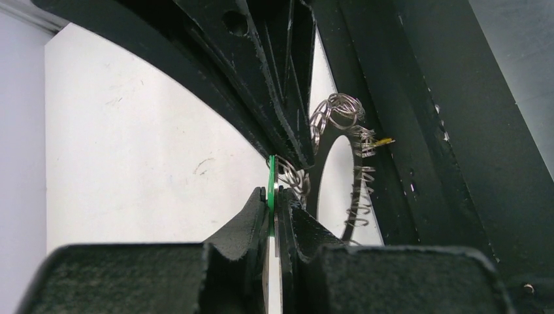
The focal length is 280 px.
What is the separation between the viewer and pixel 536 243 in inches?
10.21

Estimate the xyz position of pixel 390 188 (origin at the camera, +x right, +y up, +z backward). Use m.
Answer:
(0.126, -0.033, -0.325)

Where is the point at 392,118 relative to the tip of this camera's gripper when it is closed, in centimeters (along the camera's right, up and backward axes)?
(13.3, 6.7, -18.3)

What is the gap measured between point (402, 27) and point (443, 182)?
0.622 feet

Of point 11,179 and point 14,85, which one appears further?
point 14,85

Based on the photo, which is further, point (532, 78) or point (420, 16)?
point (420, 16)

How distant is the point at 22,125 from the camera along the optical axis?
646mm

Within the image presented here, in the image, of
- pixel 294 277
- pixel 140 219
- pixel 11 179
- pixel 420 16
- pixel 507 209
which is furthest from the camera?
pixel 11 179

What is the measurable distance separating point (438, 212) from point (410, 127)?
0.10m

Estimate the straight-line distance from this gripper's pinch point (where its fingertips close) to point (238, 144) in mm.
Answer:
285

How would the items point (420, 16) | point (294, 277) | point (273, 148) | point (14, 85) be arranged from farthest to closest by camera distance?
point (14, 85)
point (420, 16)
point (273, 148)
point (294, 277)

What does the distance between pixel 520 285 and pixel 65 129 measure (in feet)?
2.74

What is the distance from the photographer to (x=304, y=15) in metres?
0.14

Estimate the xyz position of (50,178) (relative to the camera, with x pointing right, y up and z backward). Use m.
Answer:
(-0.529, -0.044, -0.643)

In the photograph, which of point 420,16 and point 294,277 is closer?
point 294,277

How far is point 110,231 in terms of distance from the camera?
52.5cm

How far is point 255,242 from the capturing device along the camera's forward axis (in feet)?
0.26

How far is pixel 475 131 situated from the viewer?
0.29m

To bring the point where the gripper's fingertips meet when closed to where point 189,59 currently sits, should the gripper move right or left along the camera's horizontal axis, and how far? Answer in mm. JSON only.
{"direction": "left", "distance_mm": 33}

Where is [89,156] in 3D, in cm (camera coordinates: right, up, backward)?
(-39.9, 0.8, -58.7)

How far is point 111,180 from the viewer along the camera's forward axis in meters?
0.54

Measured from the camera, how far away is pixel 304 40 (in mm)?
141

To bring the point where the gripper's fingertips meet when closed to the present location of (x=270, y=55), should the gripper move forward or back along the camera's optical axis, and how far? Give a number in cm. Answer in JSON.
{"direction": "back", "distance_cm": 3.0}

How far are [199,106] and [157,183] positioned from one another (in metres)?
0.15

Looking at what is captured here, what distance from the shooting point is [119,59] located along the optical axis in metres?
0.59

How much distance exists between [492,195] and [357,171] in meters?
0.14

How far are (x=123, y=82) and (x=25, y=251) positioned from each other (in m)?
0.41
